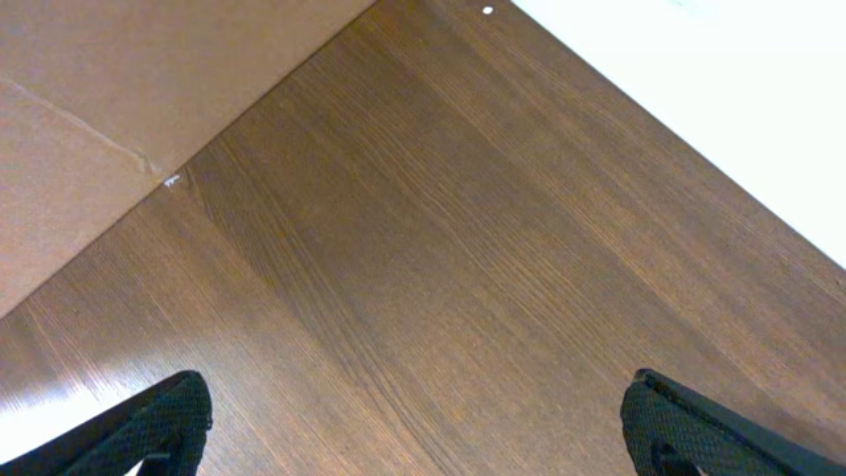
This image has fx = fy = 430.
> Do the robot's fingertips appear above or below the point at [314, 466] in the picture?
Above
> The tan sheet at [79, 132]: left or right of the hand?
Left
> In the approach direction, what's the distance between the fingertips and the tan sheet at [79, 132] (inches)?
12.4 inches
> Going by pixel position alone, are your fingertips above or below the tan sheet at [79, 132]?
Below
